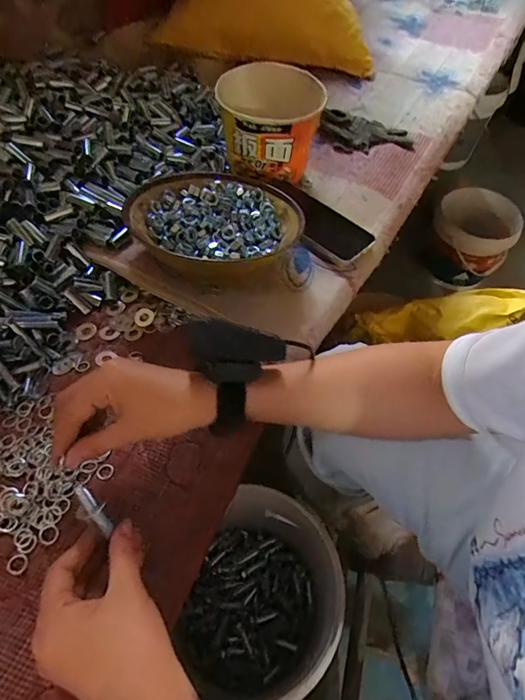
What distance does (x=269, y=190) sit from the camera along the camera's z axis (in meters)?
0.52

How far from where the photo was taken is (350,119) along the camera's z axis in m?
0.72

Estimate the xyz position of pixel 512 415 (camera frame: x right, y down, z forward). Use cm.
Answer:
(16.6, 4.3, 28.3)

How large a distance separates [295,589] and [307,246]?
55.3 cm

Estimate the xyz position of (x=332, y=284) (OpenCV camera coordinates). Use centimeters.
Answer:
(8.3, -7.7, 50.6)

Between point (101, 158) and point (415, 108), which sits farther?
point (415, 108)

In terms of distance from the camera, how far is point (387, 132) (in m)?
0.71

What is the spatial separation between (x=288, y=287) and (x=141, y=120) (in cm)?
37.3

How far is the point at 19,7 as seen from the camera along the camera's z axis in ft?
2.12

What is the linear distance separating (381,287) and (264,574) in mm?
855

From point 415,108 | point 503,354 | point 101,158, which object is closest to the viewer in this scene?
point 503,354

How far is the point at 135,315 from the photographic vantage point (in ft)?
1.54

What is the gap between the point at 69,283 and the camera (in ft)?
1.53

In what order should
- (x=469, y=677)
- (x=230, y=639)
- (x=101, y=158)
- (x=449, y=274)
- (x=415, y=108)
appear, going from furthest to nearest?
(x=449, y=274) → (x=415, y=108) → (x=230, y=639) → (x=101, y=158) → (x=469, y=677)

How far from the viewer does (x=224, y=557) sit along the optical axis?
0.72 metres

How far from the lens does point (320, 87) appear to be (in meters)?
0.57

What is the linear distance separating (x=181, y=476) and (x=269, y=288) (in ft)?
0.72

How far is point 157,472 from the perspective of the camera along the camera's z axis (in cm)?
37.7

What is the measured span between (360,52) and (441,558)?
2.800ft

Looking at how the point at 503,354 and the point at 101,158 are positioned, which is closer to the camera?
the point at 503,354

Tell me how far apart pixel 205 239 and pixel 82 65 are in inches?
16.17

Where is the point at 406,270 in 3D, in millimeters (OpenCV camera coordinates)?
(398, -218, 1180)
